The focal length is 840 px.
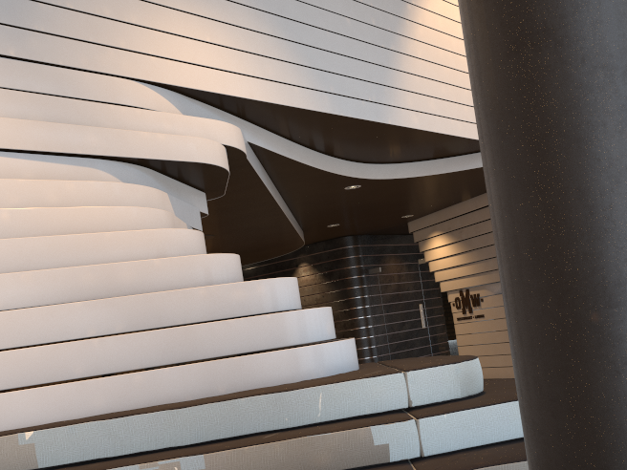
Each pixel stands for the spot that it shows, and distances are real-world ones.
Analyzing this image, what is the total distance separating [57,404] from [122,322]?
1.68 feet

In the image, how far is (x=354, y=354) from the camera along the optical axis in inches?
167

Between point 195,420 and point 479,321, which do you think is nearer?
point 195,420

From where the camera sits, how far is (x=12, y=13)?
15.9 feet

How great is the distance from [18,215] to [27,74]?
3.22 ft

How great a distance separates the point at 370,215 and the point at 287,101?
609 cm

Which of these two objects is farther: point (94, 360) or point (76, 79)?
point (76, 79)

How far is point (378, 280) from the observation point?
14.9 metres

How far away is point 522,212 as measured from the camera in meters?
1.69

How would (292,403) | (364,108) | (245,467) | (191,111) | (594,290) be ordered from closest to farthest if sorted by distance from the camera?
(594,290), (245,467), (292,403), (191,111), (364,108)

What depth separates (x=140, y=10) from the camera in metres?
5.61

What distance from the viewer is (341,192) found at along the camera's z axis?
10.1 m

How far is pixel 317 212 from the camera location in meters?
11.4

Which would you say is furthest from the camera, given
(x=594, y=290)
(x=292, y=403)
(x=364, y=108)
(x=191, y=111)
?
(x=364, y=108)

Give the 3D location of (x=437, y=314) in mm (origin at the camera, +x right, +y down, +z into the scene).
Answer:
(2074, 1338, 14035)

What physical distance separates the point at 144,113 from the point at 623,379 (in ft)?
14.3

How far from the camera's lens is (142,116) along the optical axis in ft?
17.9

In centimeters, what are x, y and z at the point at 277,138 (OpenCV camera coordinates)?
(-31, -83, 745)

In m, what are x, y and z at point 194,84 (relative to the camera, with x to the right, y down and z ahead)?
(-0.81, -1.01, 5.87)

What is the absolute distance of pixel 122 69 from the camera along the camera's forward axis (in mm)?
5394

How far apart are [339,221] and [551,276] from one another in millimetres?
11083

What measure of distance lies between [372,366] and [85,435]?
158 cm
